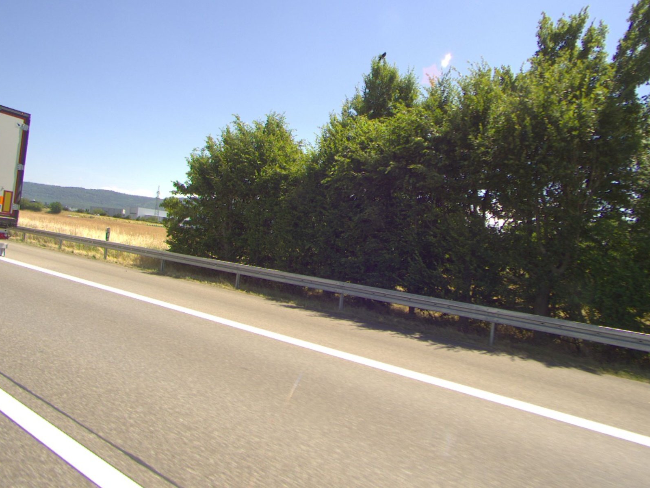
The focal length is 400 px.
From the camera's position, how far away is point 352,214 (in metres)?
13.0

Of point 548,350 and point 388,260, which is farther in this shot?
point 388,260

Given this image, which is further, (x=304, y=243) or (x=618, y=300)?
(x=304, y=243)

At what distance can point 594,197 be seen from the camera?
30.9 ft

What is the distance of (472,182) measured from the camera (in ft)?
33.7

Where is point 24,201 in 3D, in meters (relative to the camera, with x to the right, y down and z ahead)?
(-7.56, -1.01, 10.58)

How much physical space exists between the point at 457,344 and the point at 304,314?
3.51 metres

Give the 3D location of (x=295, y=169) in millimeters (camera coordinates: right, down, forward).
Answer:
(-1133, -2771, 15765)

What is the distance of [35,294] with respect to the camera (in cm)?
796

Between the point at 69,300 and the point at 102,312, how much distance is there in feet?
4.10

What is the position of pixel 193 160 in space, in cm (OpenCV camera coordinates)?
(-554, -342, 1748)

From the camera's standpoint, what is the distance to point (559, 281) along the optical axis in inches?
374

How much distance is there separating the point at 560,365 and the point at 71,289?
10219 millimetres

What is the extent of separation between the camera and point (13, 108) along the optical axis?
1024 cm

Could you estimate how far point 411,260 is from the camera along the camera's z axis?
37.5ft

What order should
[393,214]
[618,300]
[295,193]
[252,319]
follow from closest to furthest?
[252,319] < [618,300] < [393,214] < [295,193]

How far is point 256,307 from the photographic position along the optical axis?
9.61 meters

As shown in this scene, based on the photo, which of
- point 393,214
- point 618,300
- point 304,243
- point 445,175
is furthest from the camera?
point 304,243

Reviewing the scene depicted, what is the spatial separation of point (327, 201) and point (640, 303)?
8.98 m

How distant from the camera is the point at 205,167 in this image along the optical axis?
1670 cm

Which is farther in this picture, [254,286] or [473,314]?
[254,286]

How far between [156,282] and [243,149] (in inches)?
240

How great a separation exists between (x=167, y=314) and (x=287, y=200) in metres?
7.90
